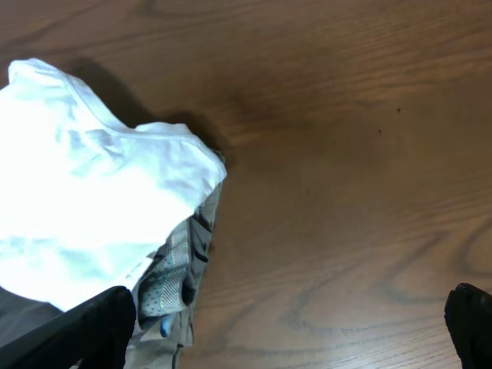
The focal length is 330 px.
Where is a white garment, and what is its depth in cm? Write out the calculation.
Pixel: (82, 186)
Edge pixels: (28, 297), (110, 114)
Apparent span = √((110 − 28)² + (297 − 114)²) = 201 px
Physical span ≈ 19.1 cm
Depth = focal length × physical span / apparent span = 330 × 19.1 / 201 = 31.4 cm
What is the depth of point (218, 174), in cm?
35.2
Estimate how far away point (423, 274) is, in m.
0.389
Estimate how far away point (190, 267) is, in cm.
35.1
